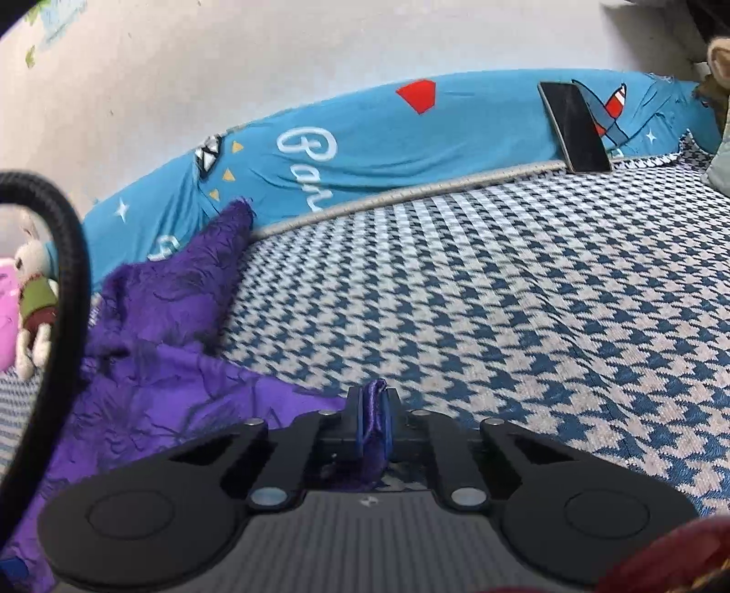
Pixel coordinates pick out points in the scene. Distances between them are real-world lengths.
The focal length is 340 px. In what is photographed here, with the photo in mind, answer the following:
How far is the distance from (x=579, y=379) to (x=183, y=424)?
219 millimetres

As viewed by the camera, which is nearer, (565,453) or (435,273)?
(565,453)

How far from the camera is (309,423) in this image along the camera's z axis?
0.09 m

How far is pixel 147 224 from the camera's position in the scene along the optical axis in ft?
1.56

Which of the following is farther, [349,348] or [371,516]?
[349,348]

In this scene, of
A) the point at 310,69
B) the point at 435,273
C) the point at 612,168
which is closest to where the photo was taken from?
the point at 435,273

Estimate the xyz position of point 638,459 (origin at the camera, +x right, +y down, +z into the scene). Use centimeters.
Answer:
(11.8, 6.2, 10.3)

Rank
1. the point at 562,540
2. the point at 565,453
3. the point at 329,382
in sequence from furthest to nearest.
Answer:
the point at 329,382, the point at 565,453, the point at 562,540

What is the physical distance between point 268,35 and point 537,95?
1.470 feet

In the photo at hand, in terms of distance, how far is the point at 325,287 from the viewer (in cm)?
29.8

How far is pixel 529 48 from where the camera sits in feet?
1.33

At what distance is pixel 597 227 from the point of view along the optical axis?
0.26 m

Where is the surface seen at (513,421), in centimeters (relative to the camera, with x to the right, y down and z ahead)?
(7.0, 5.0, 14.8)

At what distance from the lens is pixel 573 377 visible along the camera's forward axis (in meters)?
0.15

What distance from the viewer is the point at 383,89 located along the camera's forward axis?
415 millimetres

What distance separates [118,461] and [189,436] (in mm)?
51

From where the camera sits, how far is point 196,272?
0.910 feet

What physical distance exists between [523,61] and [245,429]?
65.7 centimetres

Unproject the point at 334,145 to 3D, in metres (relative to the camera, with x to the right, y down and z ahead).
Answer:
(-0.047, -0.240, 0.433)

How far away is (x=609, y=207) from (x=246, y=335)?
383 mm

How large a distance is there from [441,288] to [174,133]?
1.910ft

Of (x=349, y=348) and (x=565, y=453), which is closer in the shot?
(x=565, y=453)

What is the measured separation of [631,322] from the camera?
0.554 ft
